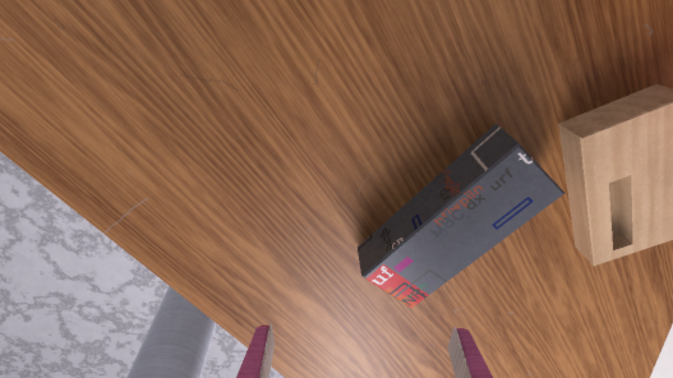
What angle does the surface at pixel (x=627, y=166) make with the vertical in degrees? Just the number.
90
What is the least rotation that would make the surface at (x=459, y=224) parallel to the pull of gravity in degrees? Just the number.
90
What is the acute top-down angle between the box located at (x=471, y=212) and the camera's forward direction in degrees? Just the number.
46
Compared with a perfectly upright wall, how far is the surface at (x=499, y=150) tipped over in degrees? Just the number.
1
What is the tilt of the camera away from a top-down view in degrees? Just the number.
30
